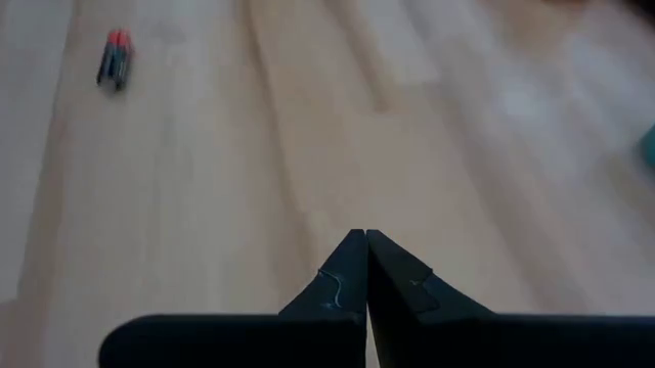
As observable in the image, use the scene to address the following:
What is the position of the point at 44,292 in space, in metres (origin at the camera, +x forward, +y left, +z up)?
(0.157, 0.136, -0.051)

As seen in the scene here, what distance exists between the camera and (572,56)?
0.943 feet

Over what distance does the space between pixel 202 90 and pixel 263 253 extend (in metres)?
0.127

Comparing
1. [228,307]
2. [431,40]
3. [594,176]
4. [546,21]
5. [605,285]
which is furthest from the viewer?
[546,21]

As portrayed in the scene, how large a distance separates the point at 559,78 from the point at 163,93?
307 mm

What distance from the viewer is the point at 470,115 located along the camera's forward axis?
0.789 ft

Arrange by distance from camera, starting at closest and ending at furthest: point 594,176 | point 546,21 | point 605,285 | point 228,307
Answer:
point 228,307 < point 605,285 < point 594,176 < point 546,21

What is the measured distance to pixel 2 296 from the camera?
0.506 ft

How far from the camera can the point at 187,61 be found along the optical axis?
243 mm

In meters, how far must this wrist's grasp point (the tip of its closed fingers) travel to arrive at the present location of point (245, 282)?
0.085

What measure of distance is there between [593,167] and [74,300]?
318 millimetres

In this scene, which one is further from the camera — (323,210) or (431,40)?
(431,40)

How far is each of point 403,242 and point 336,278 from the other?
0.124 m

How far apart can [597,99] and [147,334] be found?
336mm

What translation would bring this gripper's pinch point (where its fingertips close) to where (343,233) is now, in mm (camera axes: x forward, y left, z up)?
(77, 3, -8)

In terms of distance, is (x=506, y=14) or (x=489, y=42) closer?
(x=489, y=42)

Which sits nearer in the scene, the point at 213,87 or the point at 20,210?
the point at 20,210

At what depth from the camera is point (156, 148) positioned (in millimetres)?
203

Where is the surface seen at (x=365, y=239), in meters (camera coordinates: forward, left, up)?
(0.094, -0.010, -0.015)

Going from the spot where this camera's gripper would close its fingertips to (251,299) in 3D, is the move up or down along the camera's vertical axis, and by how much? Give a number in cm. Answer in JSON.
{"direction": "down", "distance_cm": 3.7}

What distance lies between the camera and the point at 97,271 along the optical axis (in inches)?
6.45

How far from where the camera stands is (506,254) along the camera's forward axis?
0.616ft

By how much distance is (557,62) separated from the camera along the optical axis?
0.281 meters

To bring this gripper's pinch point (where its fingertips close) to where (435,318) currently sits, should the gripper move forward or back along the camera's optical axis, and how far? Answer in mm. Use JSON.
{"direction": "back", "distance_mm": 56}

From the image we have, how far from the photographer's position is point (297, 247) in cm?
17.9

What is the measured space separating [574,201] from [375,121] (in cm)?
13.8

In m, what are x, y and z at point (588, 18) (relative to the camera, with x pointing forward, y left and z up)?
(0.321, -0.253, 0.164)
